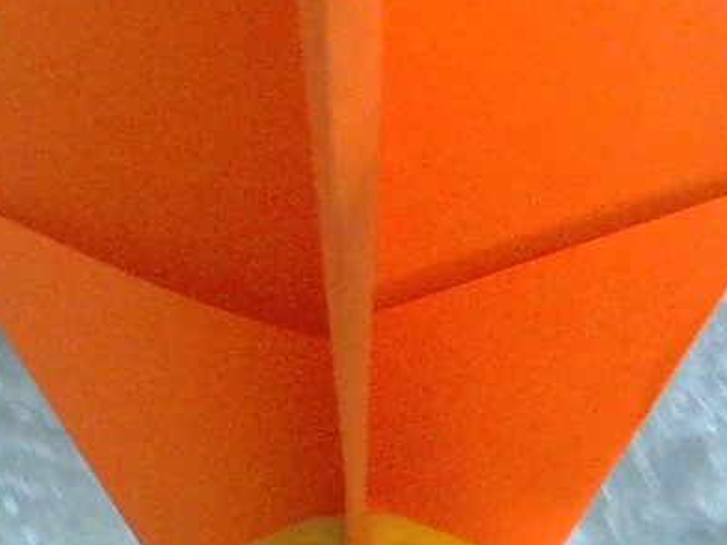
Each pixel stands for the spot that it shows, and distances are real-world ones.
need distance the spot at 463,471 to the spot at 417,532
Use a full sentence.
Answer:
The spot at 463,471 and the spot at 417,532 are 0.9 centimetres apart.
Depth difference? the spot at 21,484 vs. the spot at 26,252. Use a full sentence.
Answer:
From the viewpoint, the spot at 21,484 is farther than the spot at 26,252 by approximately 5.0 centimetres.
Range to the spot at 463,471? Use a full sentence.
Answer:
The distance between the lens and the spot at 463,471 is 8.5 centimetres.
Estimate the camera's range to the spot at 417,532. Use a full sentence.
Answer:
As far as I can tell, the spot at 417,532 is 8.2 centimetres from the camera.
